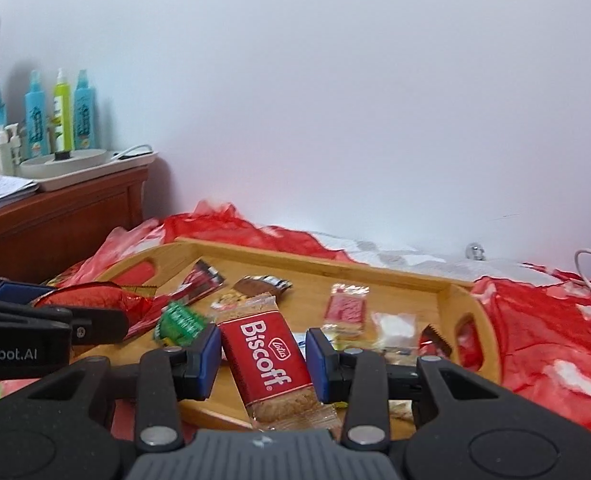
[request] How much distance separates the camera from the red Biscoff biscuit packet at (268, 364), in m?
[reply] Around 0.130 metres
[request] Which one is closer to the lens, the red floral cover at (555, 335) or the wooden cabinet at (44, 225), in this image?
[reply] The red floral cover
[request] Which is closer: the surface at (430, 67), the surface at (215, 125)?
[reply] The surface at (430, 67)
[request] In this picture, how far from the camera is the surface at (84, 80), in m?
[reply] Around 0.631 metres
